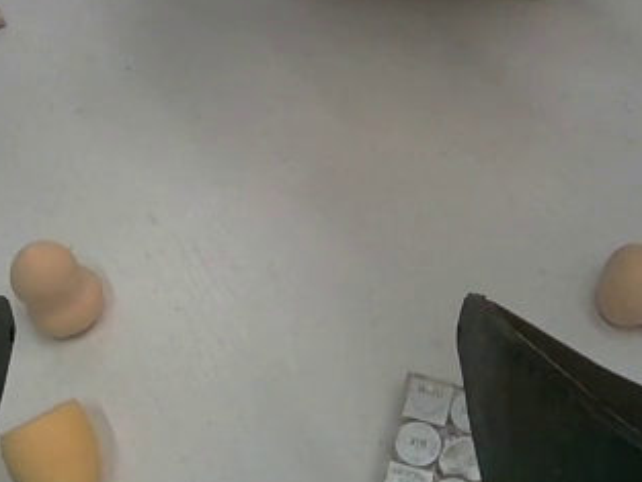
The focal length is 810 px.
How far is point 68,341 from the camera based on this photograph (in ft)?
1.32

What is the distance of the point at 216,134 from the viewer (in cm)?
47.9

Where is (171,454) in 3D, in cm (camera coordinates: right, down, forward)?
(-7.0, 9.9, 36.9)

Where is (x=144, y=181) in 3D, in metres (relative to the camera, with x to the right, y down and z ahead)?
(-0.103, -0.035, 0.461)

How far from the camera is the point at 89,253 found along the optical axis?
43.5 centimetres

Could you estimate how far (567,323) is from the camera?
398 millimetres

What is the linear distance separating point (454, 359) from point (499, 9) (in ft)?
0.83

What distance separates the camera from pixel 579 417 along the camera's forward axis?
0.10 metres

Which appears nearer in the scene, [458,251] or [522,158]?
[458,251]

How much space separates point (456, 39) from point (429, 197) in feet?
0.42

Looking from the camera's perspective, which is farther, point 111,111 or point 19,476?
point 111,111

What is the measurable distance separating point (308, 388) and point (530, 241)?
141mm

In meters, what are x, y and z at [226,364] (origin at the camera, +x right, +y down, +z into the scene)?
(-0.047, 0.060, 0.394)

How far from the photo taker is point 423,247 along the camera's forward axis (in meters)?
0.43

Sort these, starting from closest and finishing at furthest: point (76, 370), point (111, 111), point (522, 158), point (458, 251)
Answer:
point (76, 370) → point (458, 251) → point (522, 158) → point (111, 111)

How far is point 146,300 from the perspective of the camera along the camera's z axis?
41.6 centimetres

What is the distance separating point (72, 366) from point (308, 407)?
121 mm

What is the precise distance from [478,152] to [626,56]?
121 millimetres

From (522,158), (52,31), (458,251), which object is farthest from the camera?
(52,31)

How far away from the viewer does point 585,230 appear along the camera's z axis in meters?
0.43

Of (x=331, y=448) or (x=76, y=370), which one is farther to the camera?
(x=76, y=370)

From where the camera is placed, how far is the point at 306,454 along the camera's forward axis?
0.37 m

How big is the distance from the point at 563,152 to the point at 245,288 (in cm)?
19.4
